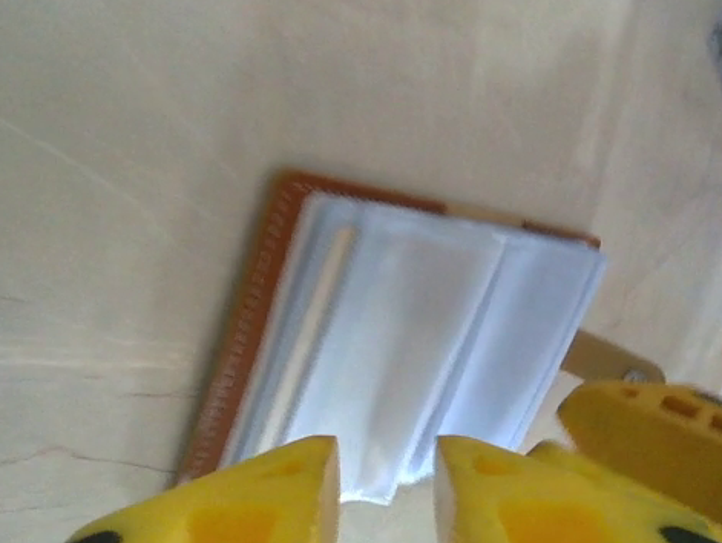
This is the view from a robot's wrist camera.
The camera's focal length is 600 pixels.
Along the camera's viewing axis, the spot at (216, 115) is 120 millimeters out.
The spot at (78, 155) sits 107 millimeters from the camera.
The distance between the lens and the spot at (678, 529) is 63 millimeters.
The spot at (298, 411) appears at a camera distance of 162 millimeters.
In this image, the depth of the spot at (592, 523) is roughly 70 millimeters.
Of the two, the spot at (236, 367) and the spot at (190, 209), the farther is the spot at (236, 367).
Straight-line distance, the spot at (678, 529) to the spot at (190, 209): 101 millimeters.
